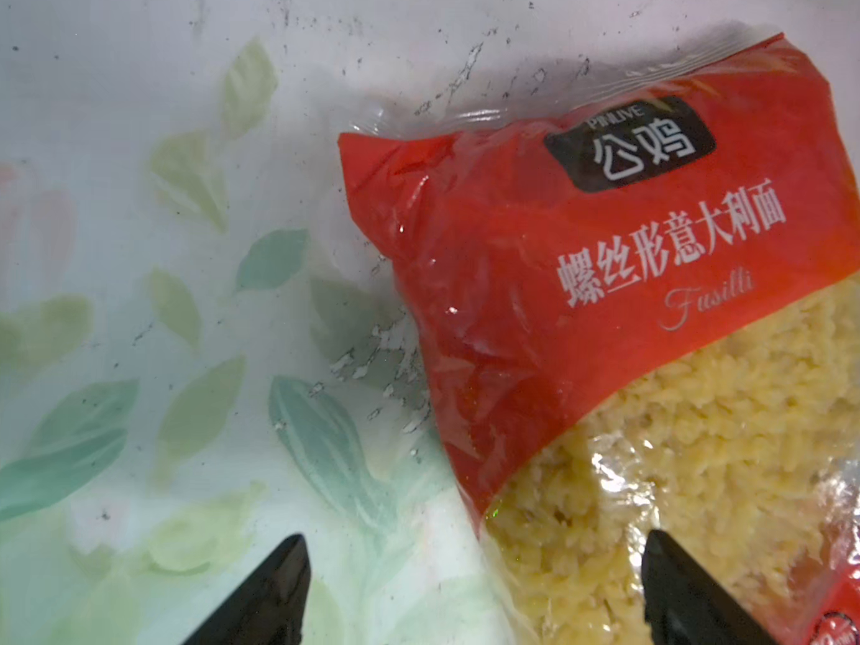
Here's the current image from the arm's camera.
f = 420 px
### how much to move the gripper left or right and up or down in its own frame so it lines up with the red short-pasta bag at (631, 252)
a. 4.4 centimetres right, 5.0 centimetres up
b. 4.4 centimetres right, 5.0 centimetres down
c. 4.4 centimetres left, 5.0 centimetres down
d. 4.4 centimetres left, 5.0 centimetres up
a

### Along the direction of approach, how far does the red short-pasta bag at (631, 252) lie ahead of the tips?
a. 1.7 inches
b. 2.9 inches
a

